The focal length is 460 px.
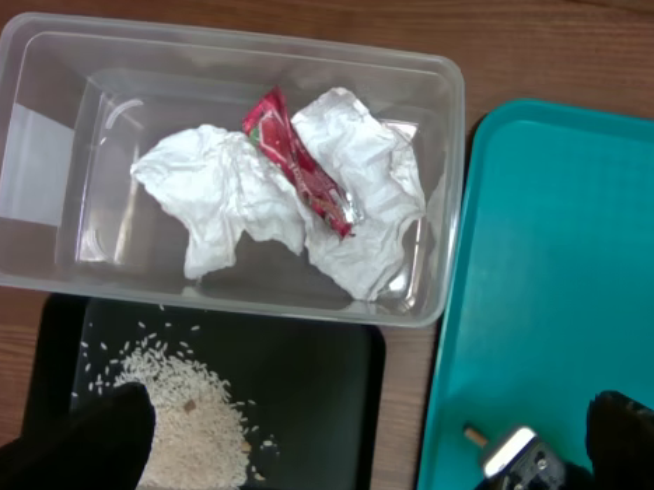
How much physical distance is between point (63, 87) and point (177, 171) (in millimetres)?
103

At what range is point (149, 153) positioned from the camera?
15.89 inches

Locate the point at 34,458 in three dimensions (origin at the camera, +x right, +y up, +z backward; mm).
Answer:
(-41, -30, -67)

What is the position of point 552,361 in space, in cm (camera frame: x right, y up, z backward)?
(19.7, -10.2, -37.9)

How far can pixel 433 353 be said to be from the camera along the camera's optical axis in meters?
0.39

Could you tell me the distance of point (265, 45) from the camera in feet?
1.05

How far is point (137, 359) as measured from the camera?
1.334ft

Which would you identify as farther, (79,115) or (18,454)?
(79,115)

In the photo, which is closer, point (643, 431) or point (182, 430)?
point (643, 431)

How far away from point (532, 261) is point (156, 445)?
1.182ft

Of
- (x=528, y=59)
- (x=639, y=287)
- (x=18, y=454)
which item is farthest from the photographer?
(x=528, y=59)

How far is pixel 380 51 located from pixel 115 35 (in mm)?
186

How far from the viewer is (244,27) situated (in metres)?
0.43

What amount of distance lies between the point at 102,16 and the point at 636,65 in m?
0.50

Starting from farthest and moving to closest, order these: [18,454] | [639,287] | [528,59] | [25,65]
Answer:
[528,59] → [639,287] → [25,65] → [18,454]

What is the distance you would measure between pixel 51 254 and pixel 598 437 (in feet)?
1.34

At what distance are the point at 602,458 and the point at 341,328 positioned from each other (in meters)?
0.32

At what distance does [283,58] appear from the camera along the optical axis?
12.89 inches

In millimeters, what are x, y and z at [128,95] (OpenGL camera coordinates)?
(-174, 132, -419)

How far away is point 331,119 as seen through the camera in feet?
1.24

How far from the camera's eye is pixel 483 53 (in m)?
0.41

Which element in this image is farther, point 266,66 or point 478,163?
point 478,163

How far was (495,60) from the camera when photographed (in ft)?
1.34
